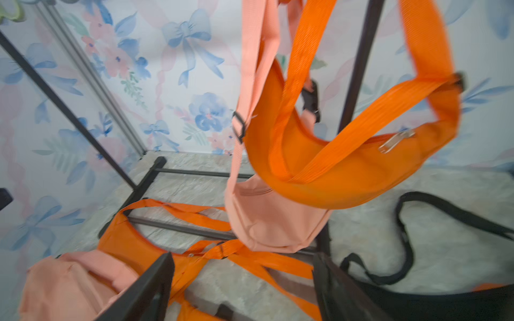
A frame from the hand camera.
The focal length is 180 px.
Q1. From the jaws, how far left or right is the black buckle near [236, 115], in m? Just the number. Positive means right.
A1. -0.014

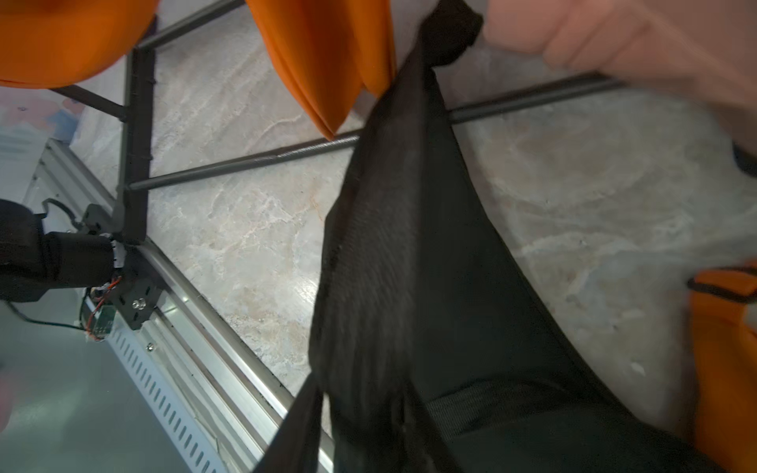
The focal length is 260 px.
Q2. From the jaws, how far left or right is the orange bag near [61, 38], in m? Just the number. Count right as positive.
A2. -0.233

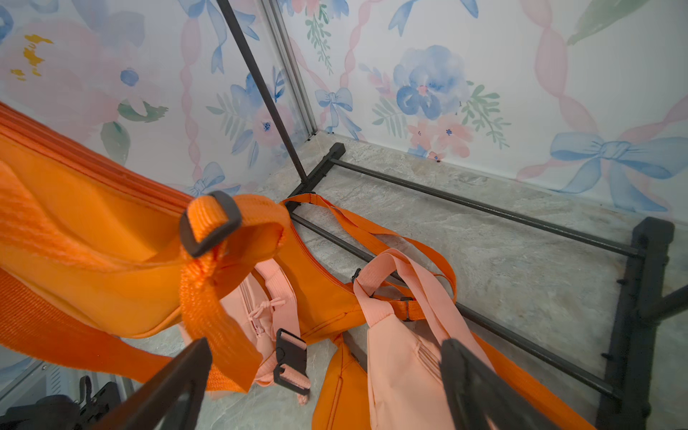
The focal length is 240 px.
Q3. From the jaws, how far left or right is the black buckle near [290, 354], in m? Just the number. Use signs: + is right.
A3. -0.045

